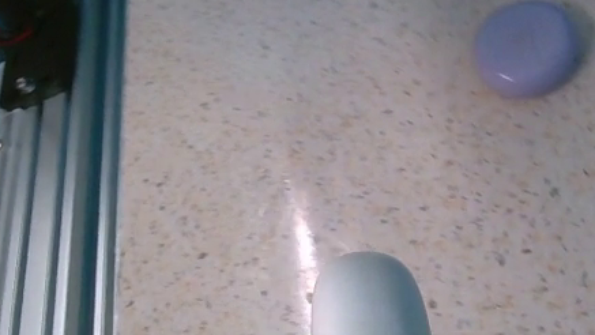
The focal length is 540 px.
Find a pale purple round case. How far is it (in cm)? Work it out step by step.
Position in the image: (528, 46)
Edges: (518, 2), (541, 95)
Apparent span = sqrt((541 - 518)^2 + (95 - 2)^2) = 96 px
True span: about 4.7 cm
Depth = focal length * true span / apparent span = 540 * 4.7 / 96 = 26.4 cm
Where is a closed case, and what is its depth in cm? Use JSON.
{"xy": [369, 319], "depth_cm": 8.5}
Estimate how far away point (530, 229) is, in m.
0.237
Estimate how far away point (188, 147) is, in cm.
33.4
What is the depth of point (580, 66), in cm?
25.4
